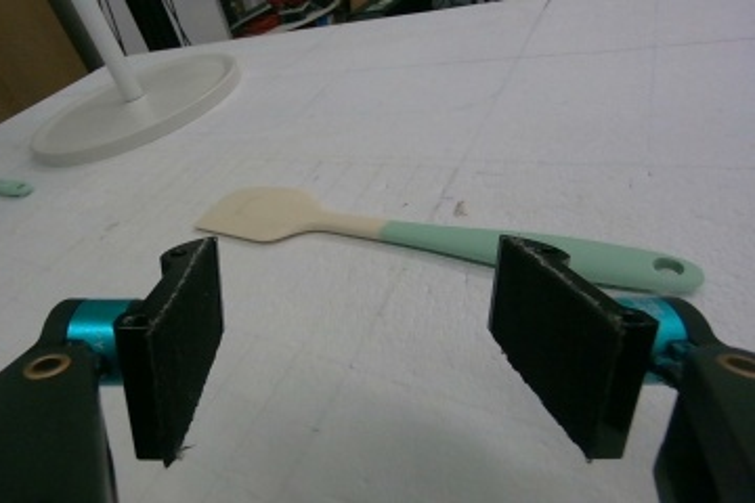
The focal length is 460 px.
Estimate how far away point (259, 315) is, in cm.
18.1
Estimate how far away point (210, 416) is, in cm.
15.1
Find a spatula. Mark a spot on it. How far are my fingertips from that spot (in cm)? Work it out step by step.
Where the fingertips would meet: pixel (347, 277), depth: about 11.2 cm
Spatula: pixel (433, 239), depth: about 18.0 cm
Forward = object depth - fingertip depth = 18.0 - 11.2 = 6.8 cm
Right of the fingertips: about 3.9 cm
Down from the fingertips: about -1.1 cm
Straight-line distance = sqrt(forward^2 + right^2 + down^2) = sqrt(6.8^2 + 3.9^2 + (-1.1)^2) = 7.9 cm
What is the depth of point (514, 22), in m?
0.35
